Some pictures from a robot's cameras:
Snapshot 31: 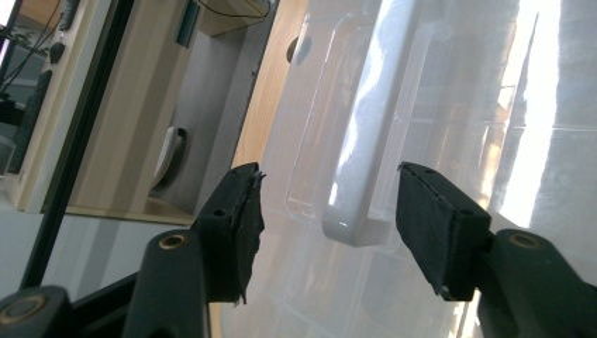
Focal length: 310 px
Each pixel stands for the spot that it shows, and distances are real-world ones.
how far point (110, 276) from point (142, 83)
approx. 0.82m
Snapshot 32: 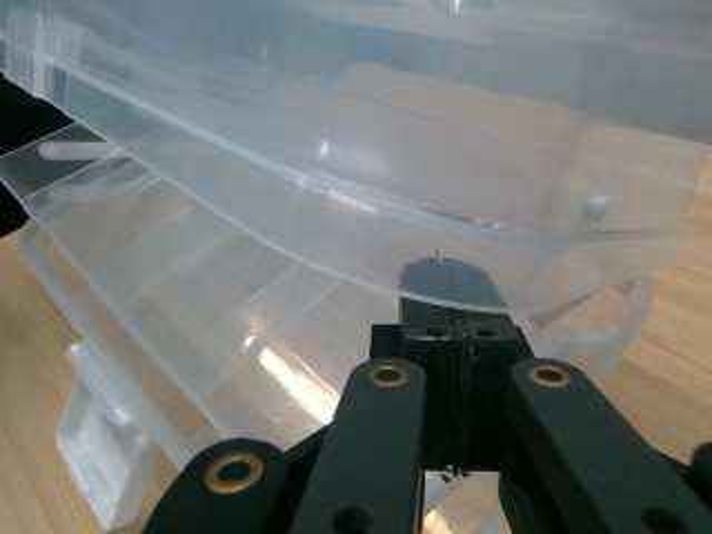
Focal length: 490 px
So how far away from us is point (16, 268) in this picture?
approx. 0.47m
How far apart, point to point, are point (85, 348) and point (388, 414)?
approx. 0.21m
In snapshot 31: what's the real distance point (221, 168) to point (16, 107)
approx. 1.08m
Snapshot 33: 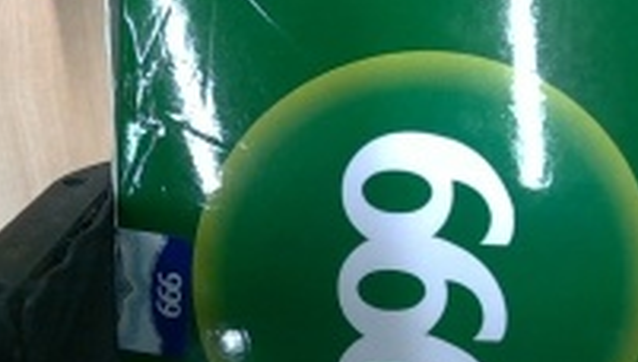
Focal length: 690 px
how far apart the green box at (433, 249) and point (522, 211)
approx. 0.01m
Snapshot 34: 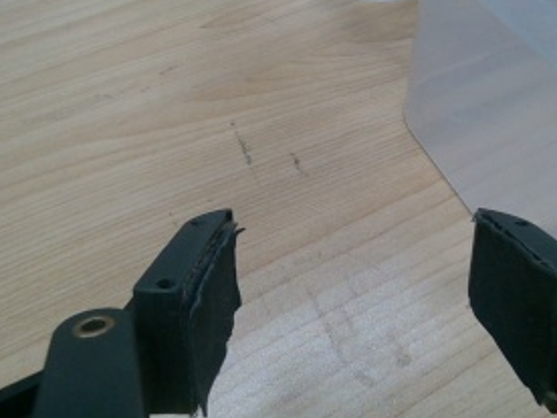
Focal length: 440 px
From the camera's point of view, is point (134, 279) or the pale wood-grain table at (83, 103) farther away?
the pale wood-grain table at (83, 103)
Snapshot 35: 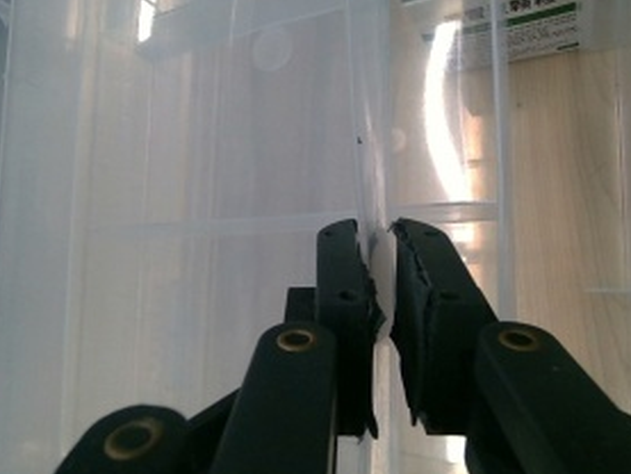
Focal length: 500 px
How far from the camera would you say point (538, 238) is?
approx. 0.25m
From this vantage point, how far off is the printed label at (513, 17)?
approx. 0.22m
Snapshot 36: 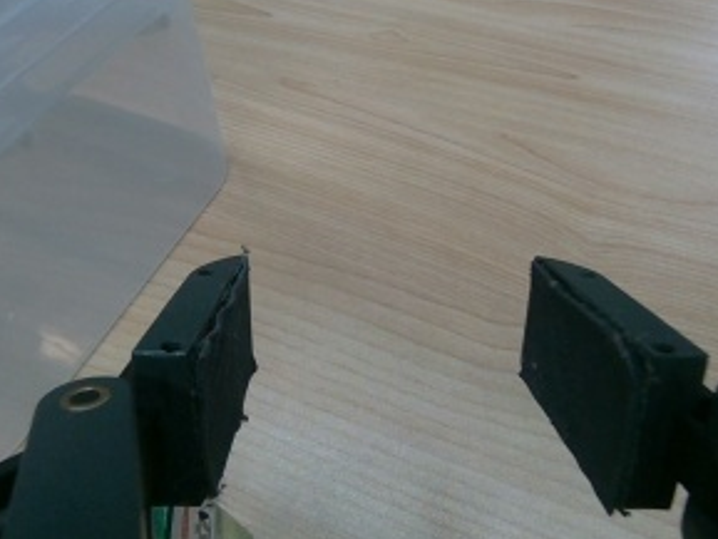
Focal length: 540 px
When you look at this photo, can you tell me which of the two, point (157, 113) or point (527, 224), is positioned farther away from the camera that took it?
point (527, 224)
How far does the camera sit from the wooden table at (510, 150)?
approx. 0.25m
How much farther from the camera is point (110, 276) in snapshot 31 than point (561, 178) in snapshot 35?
1.02m
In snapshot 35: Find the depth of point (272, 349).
approx. 0.07m
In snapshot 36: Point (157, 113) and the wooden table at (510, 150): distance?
approx. 0.15m
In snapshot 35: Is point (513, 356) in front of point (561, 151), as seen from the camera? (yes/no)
yes
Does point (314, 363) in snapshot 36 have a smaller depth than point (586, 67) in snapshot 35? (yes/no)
yes
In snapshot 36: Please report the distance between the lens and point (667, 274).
approx. 0.21m
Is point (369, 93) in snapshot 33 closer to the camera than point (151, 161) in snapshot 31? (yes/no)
yes
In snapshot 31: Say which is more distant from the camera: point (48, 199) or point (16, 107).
point (16, 107)
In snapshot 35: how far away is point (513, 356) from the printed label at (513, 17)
approx. 0.20m
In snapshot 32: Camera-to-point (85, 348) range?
approx. 0.23m
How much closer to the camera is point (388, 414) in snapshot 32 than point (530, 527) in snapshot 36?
0.10m
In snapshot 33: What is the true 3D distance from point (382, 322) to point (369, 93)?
approx. 0.03m
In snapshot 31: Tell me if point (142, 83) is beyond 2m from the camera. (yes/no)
no
